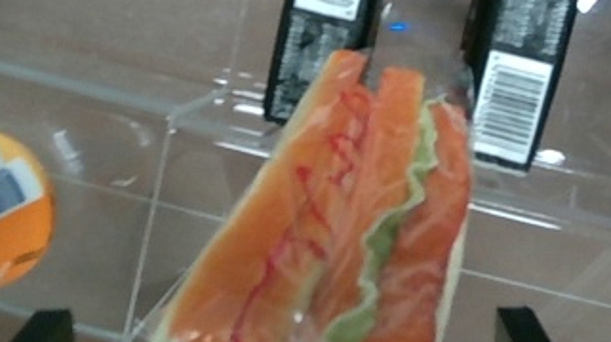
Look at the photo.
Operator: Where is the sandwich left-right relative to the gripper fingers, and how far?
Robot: 0.8 centimeters right, more or less.
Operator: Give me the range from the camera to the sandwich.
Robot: Roughly 14.4 centimeters from the viewpoint.
